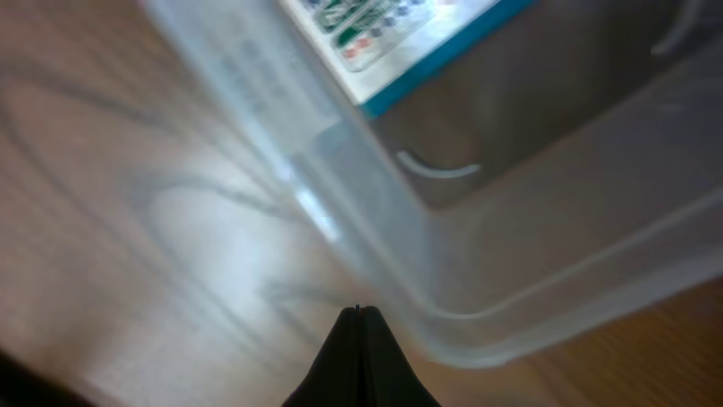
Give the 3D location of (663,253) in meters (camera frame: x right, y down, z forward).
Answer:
(0.157, 0.027, 0.187)

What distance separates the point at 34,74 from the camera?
18.7 centimetres

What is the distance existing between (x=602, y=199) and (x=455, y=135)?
0.081 metres

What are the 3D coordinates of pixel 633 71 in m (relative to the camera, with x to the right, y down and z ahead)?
(0.126, -0.060, 0.166)

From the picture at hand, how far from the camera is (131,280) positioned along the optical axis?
0.710 ft

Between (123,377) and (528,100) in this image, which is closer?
(528,100)

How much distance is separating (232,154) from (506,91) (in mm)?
140

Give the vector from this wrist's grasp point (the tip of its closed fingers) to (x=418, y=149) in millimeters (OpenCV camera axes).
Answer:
(30, -61, 88)

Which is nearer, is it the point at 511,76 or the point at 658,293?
the point at 511,76

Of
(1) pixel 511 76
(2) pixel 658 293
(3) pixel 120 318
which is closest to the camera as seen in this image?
(1) pixel 511 76

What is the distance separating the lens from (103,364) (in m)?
0.236

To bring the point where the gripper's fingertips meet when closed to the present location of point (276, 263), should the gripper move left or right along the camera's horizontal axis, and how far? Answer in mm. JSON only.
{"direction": "left", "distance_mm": 46}

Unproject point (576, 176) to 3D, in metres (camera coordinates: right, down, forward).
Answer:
(0.108, -0.012, 0.181)

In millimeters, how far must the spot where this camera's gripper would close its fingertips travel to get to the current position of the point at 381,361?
29

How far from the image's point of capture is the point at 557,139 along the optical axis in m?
0.177

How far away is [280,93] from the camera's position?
0.593ft

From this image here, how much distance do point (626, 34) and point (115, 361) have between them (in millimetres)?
336

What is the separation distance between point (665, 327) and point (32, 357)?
385mm

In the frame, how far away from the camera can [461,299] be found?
203 mm

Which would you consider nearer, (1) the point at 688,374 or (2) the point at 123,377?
(1) the point at 688,374

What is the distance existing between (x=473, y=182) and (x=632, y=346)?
13.2cm

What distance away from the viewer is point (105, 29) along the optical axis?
0.587 ft

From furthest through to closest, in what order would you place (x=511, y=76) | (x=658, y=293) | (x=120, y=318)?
(x=120, y=318)
(x=658, y=293)
(x=511, y=76)

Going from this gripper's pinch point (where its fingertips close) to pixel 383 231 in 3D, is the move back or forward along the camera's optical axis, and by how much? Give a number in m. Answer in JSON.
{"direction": "forward", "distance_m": 0.101}

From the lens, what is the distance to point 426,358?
21.5 cm

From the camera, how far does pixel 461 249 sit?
0.195 meters

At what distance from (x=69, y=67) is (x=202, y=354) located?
176 mm
